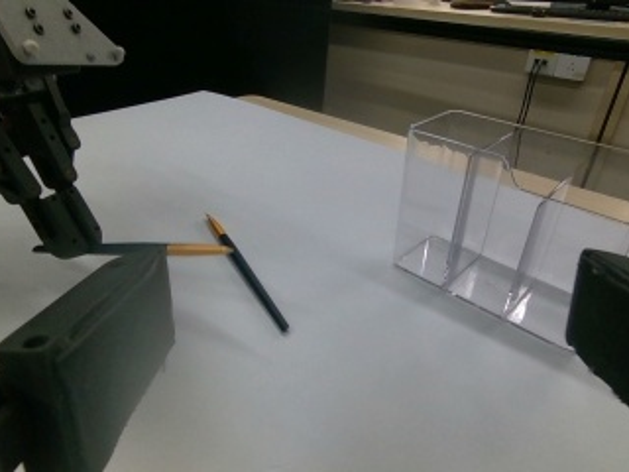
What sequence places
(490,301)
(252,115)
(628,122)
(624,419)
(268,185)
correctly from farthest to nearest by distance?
(628,122)
(252,115)
(268,185)
(490,301)
(624,419)

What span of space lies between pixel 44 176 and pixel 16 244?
0.09 m

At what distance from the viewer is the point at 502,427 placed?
0.638ft

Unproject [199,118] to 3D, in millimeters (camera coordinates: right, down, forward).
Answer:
(-154, -157, 578)

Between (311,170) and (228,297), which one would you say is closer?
(228,297)

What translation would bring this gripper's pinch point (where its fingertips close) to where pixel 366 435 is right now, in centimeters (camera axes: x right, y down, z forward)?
(1.1, 8.4, 7.9)

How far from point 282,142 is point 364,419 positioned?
37.3cm

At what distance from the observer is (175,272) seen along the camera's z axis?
292 mm

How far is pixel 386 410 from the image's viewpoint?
0.20 m

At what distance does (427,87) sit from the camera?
1.59 metres

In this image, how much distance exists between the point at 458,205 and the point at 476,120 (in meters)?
0.07

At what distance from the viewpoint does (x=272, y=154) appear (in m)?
0.48

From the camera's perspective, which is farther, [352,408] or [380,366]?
[380,366]

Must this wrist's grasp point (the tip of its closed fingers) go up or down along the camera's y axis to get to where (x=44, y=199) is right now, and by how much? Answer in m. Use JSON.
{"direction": "up", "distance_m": 0.027}

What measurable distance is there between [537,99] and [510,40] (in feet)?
1.31

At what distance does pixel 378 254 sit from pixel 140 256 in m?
0.25

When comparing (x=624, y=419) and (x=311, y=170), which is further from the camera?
(x=311, y=170)

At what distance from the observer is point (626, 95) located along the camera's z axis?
119.2 centimetres

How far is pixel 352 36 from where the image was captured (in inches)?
67.69

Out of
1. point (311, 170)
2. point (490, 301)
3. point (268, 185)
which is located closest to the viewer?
point (490, 301)

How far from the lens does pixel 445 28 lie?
1127mm

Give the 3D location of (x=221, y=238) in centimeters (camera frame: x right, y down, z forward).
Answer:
(-6.9, 0.2, 32.1)

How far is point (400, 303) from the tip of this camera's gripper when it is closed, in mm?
165

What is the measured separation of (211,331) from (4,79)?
0.531ft

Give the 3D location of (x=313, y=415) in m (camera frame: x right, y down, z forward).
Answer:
(0.000, 0.084, 0.200)

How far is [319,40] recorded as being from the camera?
1421mm

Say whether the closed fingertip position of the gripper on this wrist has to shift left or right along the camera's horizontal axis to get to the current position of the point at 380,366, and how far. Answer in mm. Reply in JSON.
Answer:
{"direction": "right", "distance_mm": 22}
